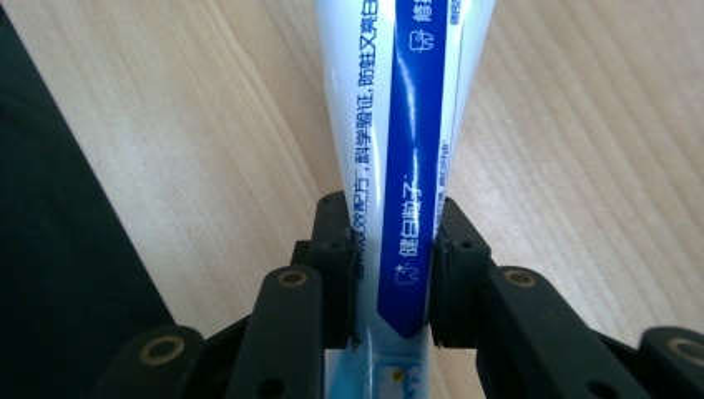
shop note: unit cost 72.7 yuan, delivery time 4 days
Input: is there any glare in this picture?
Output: yes, there are some shiny reflections on the glossy plastic packaging.
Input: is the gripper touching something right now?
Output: yes, its black jaws are closed around a tube.
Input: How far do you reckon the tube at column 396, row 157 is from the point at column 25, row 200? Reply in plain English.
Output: Roughly 0.187m.
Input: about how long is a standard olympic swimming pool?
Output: an olympic swimming pool is 50 metres long.
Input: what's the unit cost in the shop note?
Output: 72.7 yuan
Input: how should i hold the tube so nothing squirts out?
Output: grip it gently and don't squeeze hard, especially if the cap might be loose.
